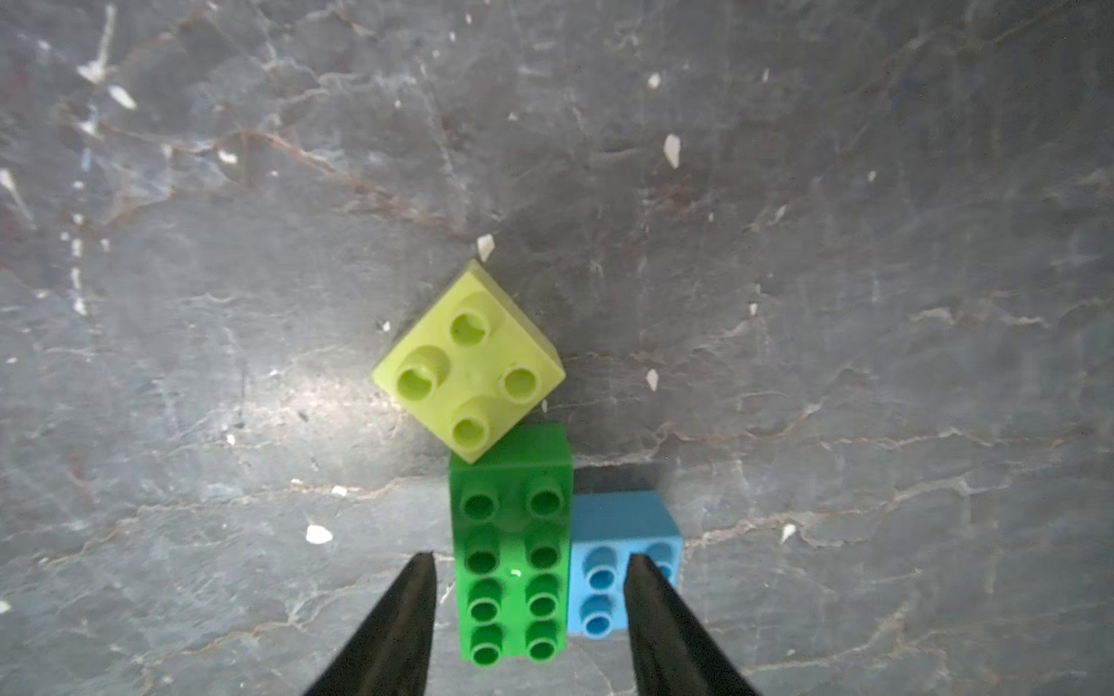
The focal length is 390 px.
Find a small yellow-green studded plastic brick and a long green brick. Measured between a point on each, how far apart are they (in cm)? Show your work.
Small yellow-green studded plastic brick: at (473, 366), depth ≈ 8.7 cm
Long green brick: at (512, 491), depth ≈ 9.8 cm
Offset across the image ≈ 3.1 cm
Depth offset = 9.8 - 8.7 = 1.1 cm
Total distance = √(offset across the image² + depth offset²) = √(3.1² + 1.1²) = 3.3 cm
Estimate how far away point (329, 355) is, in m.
0.103
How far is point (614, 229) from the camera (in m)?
0.100
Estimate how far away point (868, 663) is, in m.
0.168
